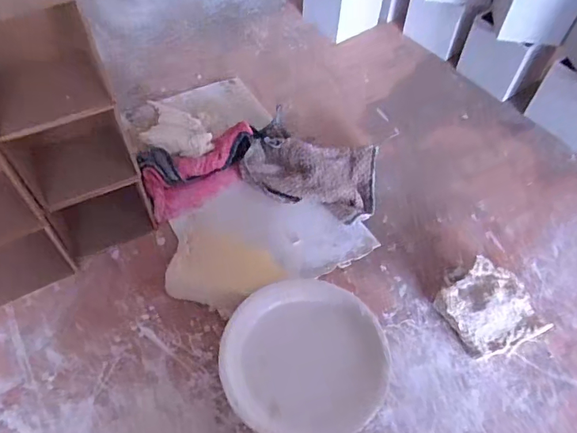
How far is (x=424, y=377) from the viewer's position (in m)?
0.522

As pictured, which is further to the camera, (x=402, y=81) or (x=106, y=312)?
(x=402, y=81)

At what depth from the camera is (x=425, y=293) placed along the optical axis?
586 mm

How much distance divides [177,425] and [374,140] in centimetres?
51.1

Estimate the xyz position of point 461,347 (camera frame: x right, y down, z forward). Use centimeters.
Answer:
(20.6, 15.6, 54.3)

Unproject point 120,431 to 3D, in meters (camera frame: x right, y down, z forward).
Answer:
(-0.177, 0.225, 0.477)

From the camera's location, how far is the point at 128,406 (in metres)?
0.492

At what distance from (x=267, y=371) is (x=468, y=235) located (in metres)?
0.352

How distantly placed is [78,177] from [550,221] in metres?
0.633

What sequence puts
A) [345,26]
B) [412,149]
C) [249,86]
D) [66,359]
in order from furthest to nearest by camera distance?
[345,26] → [249,86] → [412,149] → [66,359]

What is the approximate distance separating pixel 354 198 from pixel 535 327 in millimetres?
272

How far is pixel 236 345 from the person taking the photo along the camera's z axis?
47.9 centimetres

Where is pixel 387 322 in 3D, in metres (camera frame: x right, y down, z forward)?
(0.122, 0.131, 0.561)

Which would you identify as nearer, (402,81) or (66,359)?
(66,359)

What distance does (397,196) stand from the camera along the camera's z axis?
677mm

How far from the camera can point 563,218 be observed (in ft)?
2.171

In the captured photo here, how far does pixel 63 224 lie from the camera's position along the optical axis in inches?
22.96

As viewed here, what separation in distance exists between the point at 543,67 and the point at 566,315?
43.1 centimetres

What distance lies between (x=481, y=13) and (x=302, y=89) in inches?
13.19

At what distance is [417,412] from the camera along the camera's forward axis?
0.497m

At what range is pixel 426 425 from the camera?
49.0 cm

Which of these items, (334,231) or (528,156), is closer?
(334,231)

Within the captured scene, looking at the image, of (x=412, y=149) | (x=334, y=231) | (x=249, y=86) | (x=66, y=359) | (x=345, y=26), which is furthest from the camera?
(x=345, y=26)
